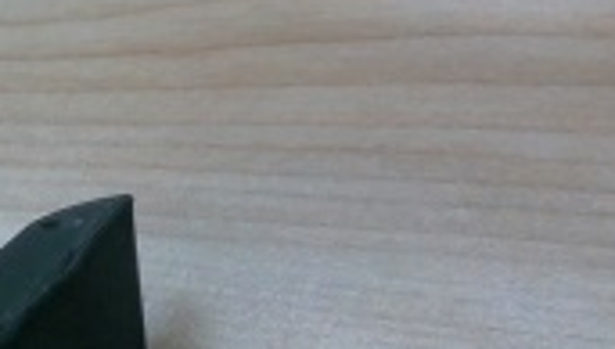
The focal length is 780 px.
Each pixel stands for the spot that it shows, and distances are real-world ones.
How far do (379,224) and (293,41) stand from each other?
0.04 metres

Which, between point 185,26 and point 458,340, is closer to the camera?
point 458,340

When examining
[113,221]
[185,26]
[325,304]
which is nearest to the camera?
[113,221]

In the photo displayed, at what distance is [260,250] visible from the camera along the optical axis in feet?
0.36

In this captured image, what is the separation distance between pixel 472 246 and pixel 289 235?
0.03 metres

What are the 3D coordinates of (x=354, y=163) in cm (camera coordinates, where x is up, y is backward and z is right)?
(0.2, -11.7, 0.7)

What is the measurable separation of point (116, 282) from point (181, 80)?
51 millimetres

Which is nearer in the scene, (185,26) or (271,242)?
(271,242)

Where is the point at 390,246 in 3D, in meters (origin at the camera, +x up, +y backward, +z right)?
(-0.010, -0.110, 0.012)

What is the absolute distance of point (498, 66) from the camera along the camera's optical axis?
0.405ft

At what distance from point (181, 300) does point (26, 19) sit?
0.06 m

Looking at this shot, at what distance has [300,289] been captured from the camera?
0.353 feet

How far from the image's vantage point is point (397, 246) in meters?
0.11

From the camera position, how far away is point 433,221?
0.364ft

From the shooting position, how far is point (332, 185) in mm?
115

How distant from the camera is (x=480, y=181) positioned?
11.3 cm

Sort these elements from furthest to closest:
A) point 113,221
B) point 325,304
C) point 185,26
point 185,26, point 325,304, point 113,221

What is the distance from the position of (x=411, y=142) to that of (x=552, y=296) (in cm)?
3.1

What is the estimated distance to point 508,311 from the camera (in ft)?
0.34

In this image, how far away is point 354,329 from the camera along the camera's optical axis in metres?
0.10

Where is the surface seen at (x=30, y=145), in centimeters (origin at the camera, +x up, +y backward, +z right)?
(0.4, -12.4, -4.2)

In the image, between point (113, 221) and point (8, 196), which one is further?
point (8, 196)

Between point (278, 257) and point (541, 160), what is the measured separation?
41 millimetres
